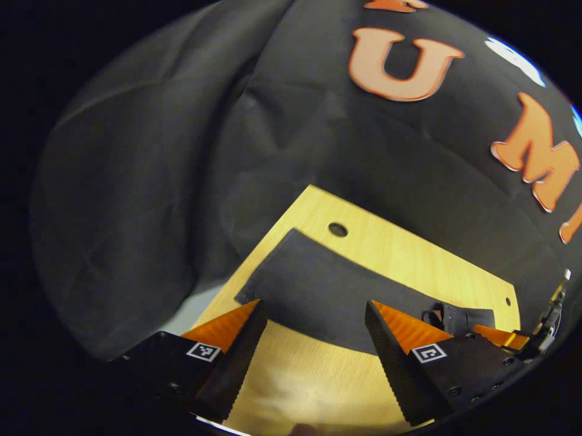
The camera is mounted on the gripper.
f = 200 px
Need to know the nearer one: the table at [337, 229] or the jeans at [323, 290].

the jeans

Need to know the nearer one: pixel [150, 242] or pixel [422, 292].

pixel [422, 292]

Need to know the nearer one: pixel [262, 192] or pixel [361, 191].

pixel [361, 191]

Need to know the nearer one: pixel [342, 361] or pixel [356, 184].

pixel [342, 361]

